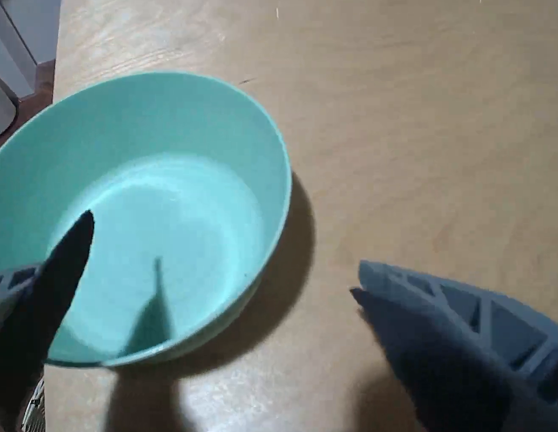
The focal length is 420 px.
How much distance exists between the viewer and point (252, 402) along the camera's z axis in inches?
5.62

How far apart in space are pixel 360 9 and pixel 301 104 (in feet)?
0.309

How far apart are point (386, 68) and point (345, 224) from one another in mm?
101

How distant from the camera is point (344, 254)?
168 millimetres

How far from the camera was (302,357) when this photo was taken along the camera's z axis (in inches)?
5.89

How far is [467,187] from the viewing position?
0.180 m

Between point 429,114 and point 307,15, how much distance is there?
109 mm

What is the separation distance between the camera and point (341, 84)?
219mm

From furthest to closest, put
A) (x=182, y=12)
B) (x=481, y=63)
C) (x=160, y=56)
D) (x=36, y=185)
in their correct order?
(x=182, y=12) → (x=160, y=56) → (x=481, y=63) → (x=36, y=185)

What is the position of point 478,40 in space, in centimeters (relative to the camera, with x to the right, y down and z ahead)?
(11.7, -9.8, 22.9)

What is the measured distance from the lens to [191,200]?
0.603 ft

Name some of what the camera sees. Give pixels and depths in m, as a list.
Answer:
- mint-green bowl [151, 175]: 0.192 m

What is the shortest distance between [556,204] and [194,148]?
156 millimetres

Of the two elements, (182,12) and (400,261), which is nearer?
(400,261)

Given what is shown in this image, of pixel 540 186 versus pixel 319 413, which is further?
pixel 540 186

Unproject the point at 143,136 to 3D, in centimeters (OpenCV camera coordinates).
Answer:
(-6.1, -3.5, 18.2)

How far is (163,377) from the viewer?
5.82 inches

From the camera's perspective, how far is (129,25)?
0.268 m
